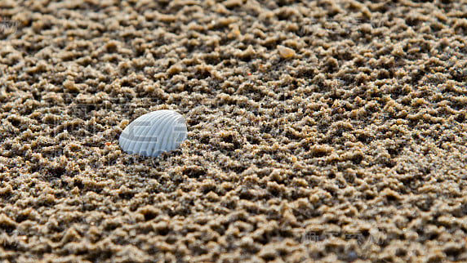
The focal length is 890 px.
As seen in the photo, which lies farther from the camera: the point at (38, 1) or the point at (447, 190)?
Answer: the point at (38, 1)
What's the depth of the white seashell seen at (153, 133) in this frame? Round it. Don't use digits.
Answer: thirty centimetres
What's the camera depth reading for the point at (201, 238)? Round it. Don't use digits.
Answer: twenty-eight centimetres
Along the viewing direction, how far away is the point at (406, 238)? Round it. Don't use digits.
Answer: twenty-seven centimetres
Distance between the point at (447, 190) and the white seashell seen at (153, 133) please
Round it. Don't use digits.
Answer: ten centimetres
